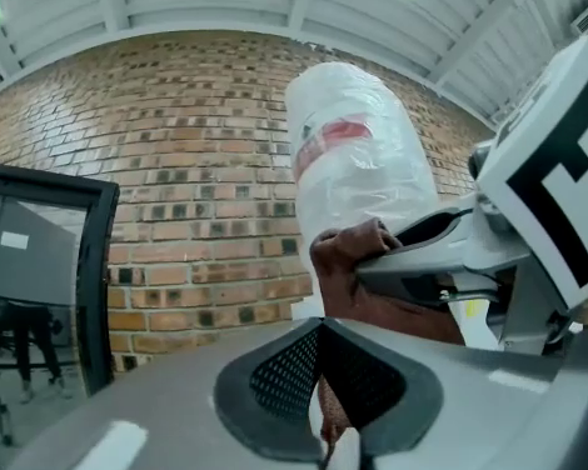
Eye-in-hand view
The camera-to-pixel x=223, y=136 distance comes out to 61.8 cm.
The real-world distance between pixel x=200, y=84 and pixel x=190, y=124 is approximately 26.8 cm.
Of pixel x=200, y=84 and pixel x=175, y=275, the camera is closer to pixel x=175, y=275.
